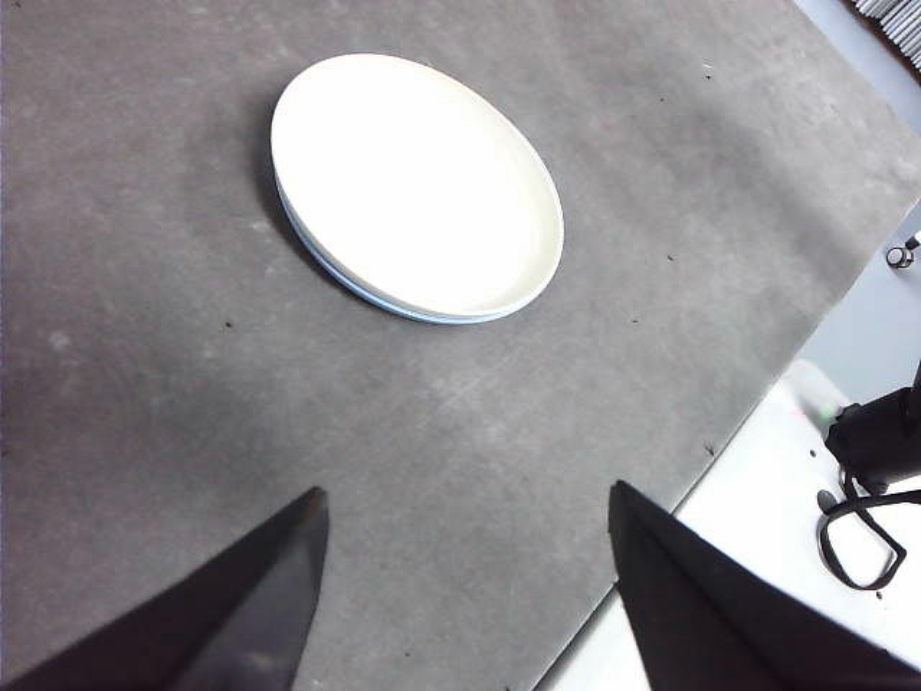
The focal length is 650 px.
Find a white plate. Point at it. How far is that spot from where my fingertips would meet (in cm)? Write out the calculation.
Where the fingertips would meet: at (476, 503), depth ≈ 12.3 cm
White plate: at (418, 193), depth ≈ 45.3 cm
Forward = object depth − fingertip depth = 45.3 − 12.3 = 33.0 cm
Right of the fingertips ≈ -3.8 cm
Down from the fingertips ≈ -13.6 cm
Distance = √(forward² + right² + down²) = √(33.0² + (-3.8)² + (-13.6)²) = 35.9 cm
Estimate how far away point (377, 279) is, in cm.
40.2
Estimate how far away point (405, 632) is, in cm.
33.3
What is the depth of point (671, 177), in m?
0.58
